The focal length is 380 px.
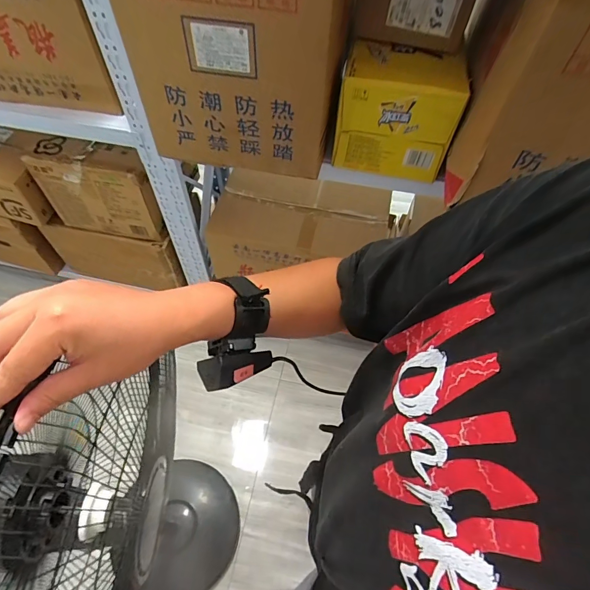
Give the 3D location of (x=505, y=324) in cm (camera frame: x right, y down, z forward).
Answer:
(13.5, 1.9, 24.5)

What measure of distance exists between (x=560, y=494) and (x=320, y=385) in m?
1.350

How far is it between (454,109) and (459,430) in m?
0.691

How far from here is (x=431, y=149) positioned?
80.3 cm

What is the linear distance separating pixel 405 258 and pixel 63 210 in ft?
4.285

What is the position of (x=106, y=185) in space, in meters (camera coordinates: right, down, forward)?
(-0.565, -0.330, 1.143)

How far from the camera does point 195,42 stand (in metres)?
0.657

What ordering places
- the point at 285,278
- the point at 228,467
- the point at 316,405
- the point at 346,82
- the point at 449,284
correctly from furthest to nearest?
1. the point at 316,405
2. the point at 228,467
3. the point at 346,82
4. the point at 285,278
5. the point at 449,284

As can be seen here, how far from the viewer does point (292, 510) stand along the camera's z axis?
1283 mm

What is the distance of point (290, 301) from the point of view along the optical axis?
0.374 m

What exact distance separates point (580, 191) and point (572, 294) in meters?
0.064

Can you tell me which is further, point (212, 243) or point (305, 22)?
point (212, 243)

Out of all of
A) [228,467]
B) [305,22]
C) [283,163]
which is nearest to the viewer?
[305,22]

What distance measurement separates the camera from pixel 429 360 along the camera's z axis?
294 millimetres

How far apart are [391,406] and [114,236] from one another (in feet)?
4.153

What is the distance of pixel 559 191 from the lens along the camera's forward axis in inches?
9.50

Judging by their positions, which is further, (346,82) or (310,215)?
(310,215)

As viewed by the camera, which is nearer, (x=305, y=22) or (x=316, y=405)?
(x=305, y=22)

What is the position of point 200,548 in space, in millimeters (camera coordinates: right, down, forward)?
(-302, 809, 1215)

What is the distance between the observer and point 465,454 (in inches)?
9.74

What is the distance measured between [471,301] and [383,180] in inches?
27.34

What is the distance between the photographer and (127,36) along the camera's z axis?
2.230ft

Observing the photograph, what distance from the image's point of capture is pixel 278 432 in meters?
1.413
